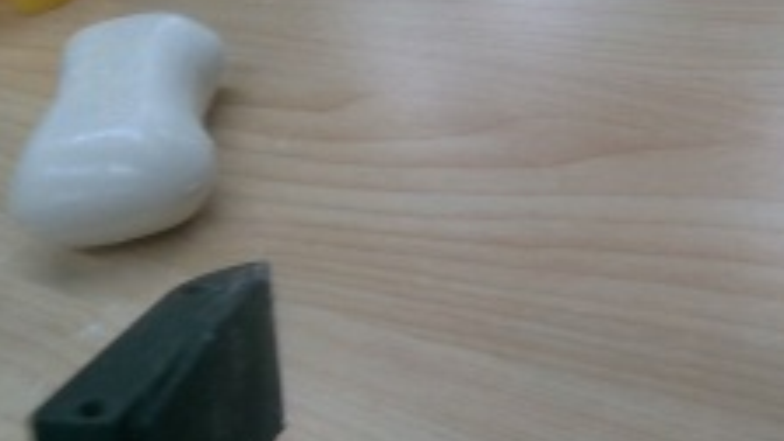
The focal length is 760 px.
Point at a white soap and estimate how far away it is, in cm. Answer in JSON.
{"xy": [117, 169], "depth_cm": 18.3}
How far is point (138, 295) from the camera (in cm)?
18.6
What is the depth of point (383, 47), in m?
0.263
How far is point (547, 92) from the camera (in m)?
0.229
